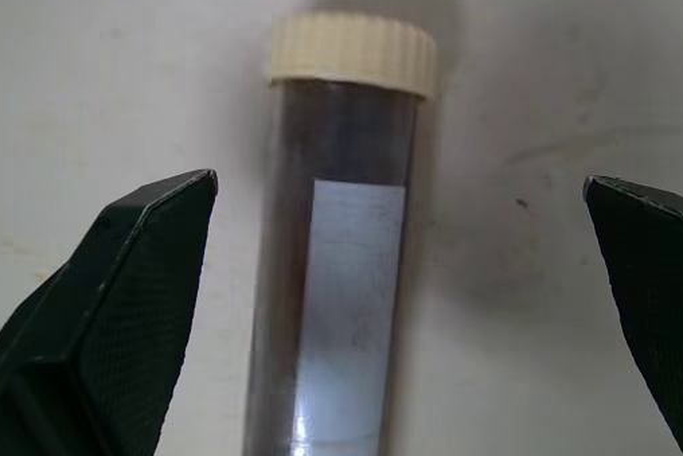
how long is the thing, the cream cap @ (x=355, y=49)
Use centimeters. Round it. 3 cm
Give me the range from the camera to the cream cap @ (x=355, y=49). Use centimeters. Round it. 10 cm
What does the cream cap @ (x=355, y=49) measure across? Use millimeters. 13 mm
